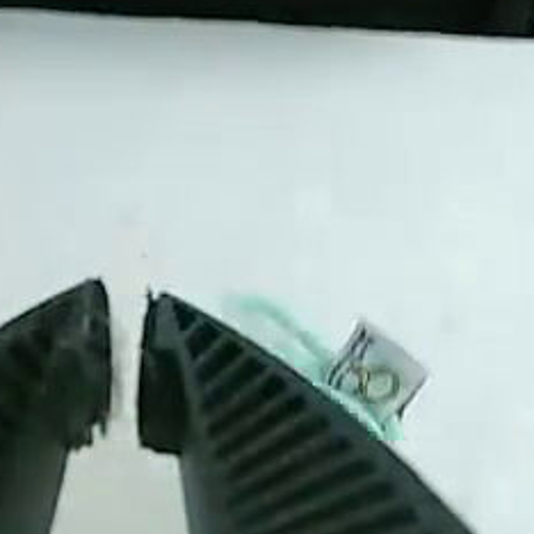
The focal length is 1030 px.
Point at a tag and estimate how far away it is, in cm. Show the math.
Location: (373, 370)
Edge pixels: (342, 348), (409, 399)
Size in the image = √((409 - 342)² + (399 - 348)²) = 84 px
True size ≈ 2.9 cm
Depth = focal length · true size / size in the image = 1030 · 2.9 / 84 = 35.6 cm
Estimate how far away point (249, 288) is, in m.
0.386
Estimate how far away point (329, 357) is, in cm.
36.0
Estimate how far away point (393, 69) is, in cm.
50.0
